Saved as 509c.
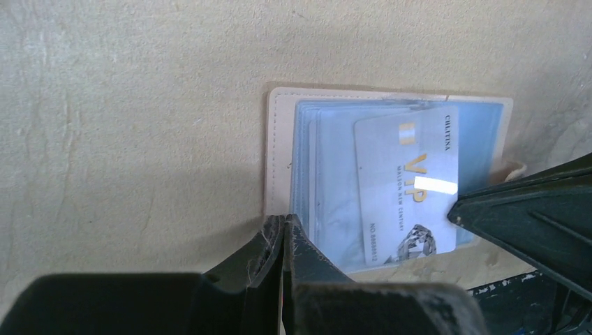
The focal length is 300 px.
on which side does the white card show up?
right
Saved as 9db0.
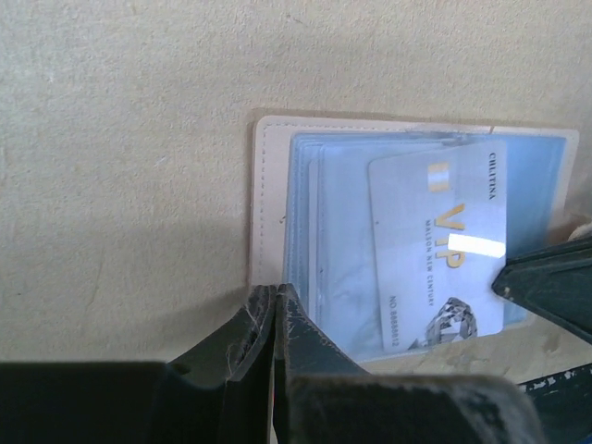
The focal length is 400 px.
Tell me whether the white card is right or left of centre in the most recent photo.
right
